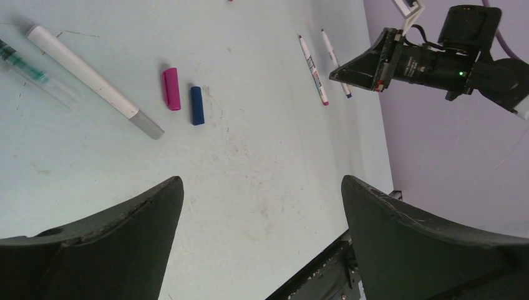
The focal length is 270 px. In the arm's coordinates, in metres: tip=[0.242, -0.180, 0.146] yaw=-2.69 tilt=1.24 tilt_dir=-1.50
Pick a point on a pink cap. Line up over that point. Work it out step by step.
Pink cap: at (169, 75)
Spot straight below the gripper: (147, 190)
Error right in the picture ≈ 0.008 m
Error up in the picture ≈ 0.112 m
Picture right, in the arm's axes = (cos(yaw), sin(yaw)) = (cos(-2.69), sin(-2.69)) = (-0.900, -0.436)
Picture up, in the arm's axes = (-sin(yaw), cos(yaw)) = (0.436, -0.900)
Move = error right × picture right + error up × picture up = 0.008 × (-0.900, -0.436) + 0.112 × (0.436, -0.900) = (0.042, -0.104) m
New position = tip + move = (0.242, -0.180) + (0.042, -0.104) = (0.284, -0.284) m
Distance to move = √(0.042² + (-0.104)²) = 0.112 m
Lined up before moving (within 0.02 m)? 0.112 ≥ 0.02, so no
